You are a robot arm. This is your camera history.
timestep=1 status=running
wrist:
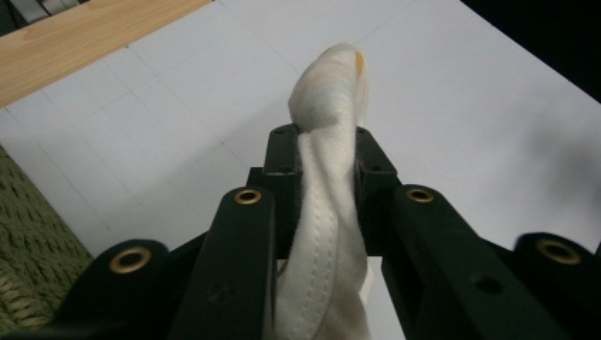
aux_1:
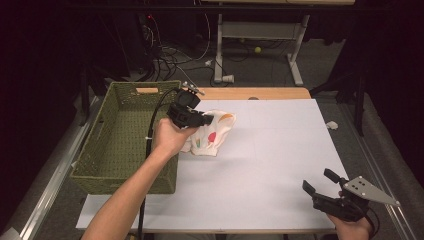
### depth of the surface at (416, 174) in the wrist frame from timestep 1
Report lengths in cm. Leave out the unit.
31.6

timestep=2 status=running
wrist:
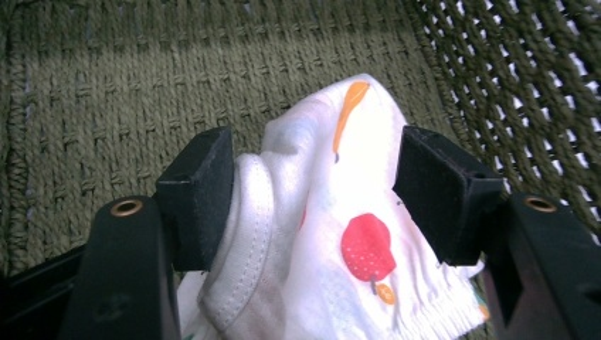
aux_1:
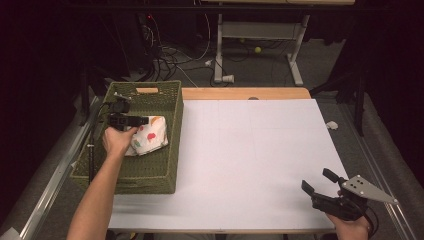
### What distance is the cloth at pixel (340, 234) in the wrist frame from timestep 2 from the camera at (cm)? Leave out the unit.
13.7

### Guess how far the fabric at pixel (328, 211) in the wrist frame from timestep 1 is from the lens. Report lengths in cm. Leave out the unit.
8.6

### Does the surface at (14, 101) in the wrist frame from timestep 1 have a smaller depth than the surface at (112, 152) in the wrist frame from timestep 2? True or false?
False

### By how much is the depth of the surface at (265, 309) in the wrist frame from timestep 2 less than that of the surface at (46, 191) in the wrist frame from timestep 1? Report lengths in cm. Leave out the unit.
15.1

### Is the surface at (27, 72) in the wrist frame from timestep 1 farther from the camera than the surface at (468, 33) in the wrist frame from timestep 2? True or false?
True

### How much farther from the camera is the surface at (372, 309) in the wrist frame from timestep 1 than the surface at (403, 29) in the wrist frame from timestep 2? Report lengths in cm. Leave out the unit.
4.2

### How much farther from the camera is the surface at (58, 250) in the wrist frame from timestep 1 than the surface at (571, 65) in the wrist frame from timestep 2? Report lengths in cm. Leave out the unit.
5.9

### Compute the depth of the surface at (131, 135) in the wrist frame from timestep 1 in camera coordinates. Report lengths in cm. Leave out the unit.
28.2

